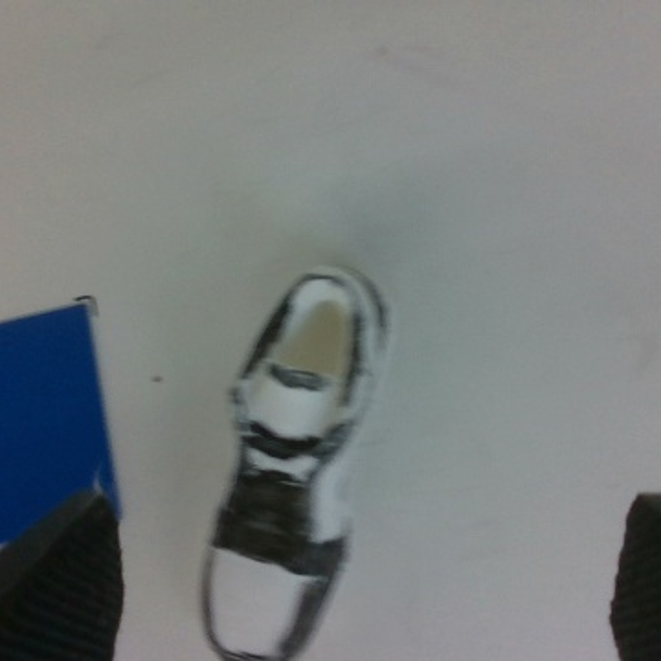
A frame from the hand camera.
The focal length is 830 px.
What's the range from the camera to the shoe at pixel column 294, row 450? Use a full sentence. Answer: The shoe at pixel column 294, row 450 sits 30 cm from the camera.
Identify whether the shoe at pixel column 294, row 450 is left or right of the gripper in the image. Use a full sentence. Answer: Horizontally, the shoe at pixel column 294, row 450 is offset from the gripper to the left.
